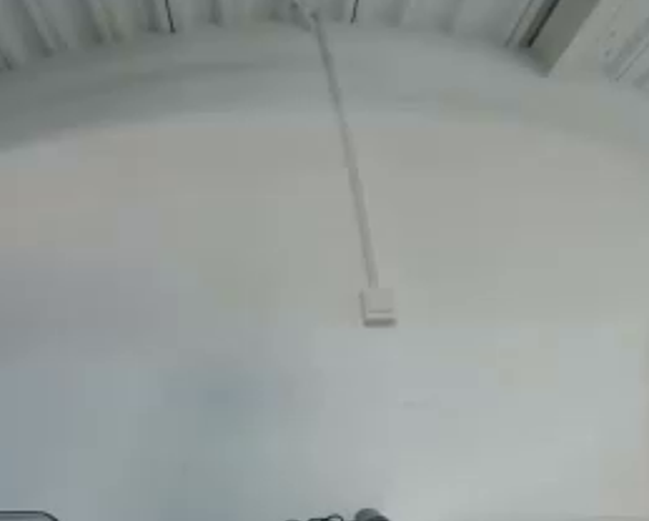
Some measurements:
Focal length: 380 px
Q1. Less than 680 mm from the camera: is that where the spot at pixel (x=114, y=174) is? (yes/no)
A1. No.

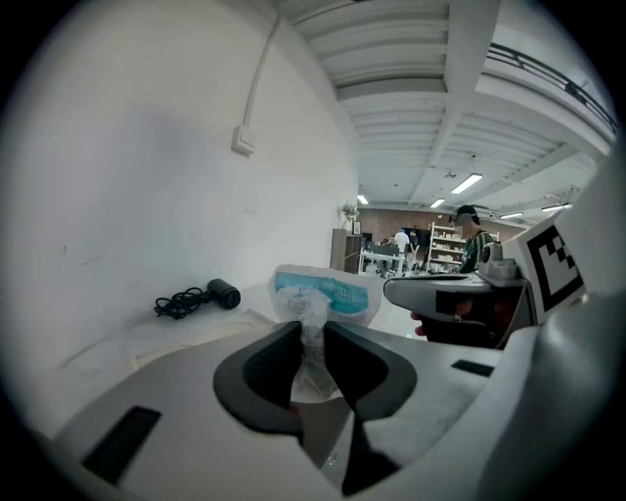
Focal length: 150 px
Q2. Less than 450 mm from the camera: is that where the spot at pixel (x=322, y=132) is? (yes/no)
A2. No.

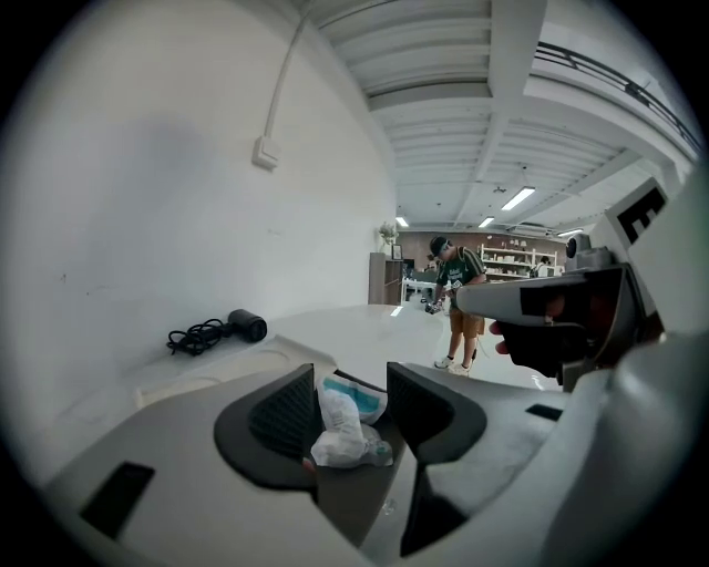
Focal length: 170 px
Q3. Less than 2000 mm from the camera: is that where the spot at pixel (x=317, y=205) is? (yes/no)
A3. Yes.

